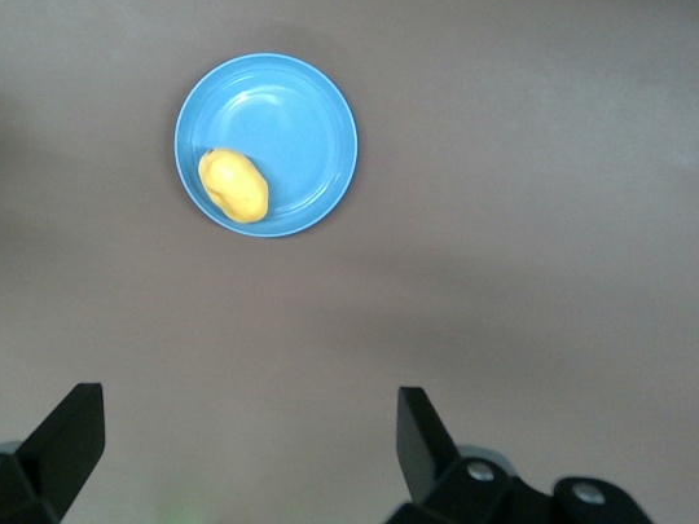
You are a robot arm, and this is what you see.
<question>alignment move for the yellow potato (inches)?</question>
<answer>Left by 1.6 in, then up by 2.0 in.</answer>
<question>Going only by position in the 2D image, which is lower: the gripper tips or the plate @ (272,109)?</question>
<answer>The gripper tips.</answer>
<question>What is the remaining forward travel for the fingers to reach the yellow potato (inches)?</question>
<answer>Roughly 14.2 in.</answer>
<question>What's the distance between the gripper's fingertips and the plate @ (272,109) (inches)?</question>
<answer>Roughly 17.0 in.</answer>
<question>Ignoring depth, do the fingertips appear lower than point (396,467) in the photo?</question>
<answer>No.</answer>
